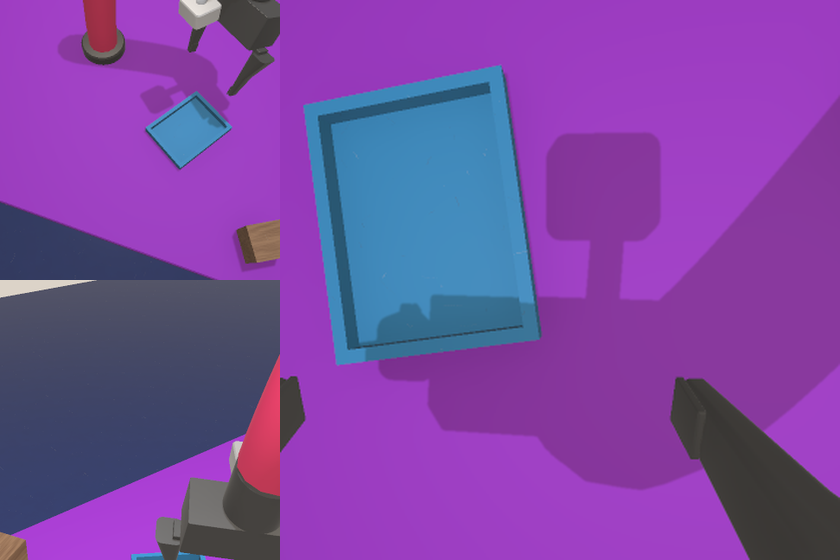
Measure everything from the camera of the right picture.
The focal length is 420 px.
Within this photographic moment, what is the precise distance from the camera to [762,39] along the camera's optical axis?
0.20 meters

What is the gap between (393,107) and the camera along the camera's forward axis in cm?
19.9

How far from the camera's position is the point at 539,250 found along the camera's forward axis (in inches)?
8.03

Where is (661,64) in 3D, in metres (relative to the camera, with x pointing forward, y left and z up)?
(0.203, -0.047, 0.101)

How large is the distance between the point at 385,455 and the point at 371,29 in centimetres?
21.7

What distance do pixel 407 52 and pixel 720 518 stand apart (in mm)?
270

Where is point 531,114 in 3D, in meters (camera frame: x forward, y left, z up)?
(0.205, 0.014, 0.081)

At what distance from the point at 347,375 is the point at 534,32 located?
19.5cm

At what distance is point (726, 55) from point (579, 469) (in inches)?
8.12

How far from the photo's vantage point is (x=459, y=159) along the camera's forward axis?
0.20 metres

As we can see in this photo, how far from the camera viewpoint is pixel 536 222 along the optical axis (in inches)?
8.04

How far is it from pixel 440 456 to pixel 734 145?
0.672 ft

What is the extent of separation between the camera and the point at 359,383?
0.21 m

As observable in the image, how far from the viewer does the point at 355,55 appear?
0.21 metres

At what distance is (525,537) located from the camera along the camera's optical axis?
0.20 m

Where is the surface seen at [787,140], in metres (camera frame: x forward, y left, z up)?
(0.200, -0.103, 0.063)

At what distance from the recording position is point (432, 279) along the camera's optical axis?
203 millimetres
